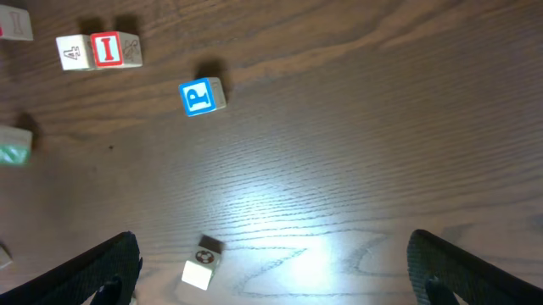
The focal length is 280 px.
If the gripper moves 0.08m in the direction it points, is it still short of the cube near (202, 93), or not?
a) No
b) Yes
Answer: b
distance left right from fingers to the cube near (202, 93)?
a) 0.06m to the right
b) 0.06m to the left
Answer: b
